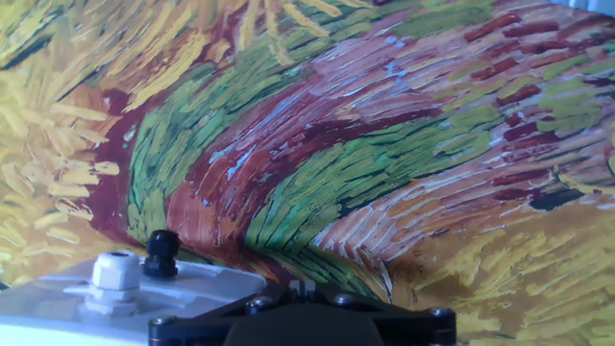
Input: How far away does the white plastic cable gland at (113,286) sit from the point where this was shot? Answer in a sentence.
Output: The camera sees the white plastic cable gland at (113,286) at a depth of 263 mm.
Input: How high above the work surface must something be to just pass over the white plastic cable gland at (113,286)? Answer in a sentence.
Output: The top of the white plastic cable gland at (113,286) is 166 mm above the work surface.
